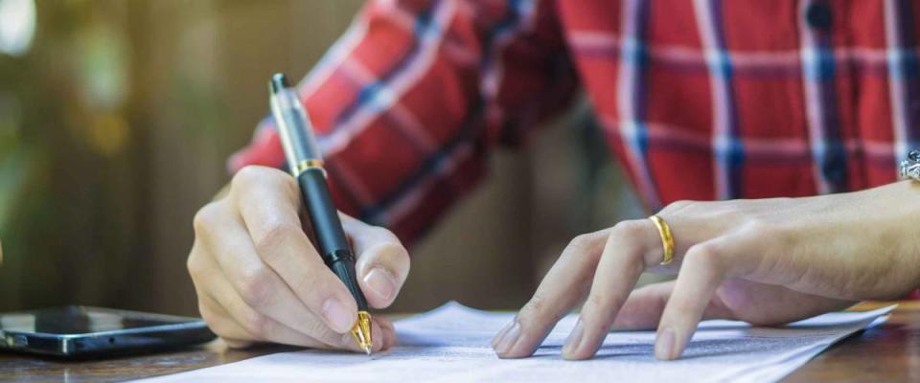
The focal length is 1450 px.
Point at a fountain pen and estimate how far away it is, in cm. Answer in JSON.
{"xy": [317, 196], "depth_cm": 65.7}
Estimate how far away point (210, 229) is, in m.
0.67
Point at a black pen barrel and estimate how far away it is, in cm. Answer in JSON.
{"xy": [330, 231], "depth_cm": 63.6}
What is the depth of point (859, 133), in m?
0.90
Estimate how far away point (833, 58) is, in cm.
89.3
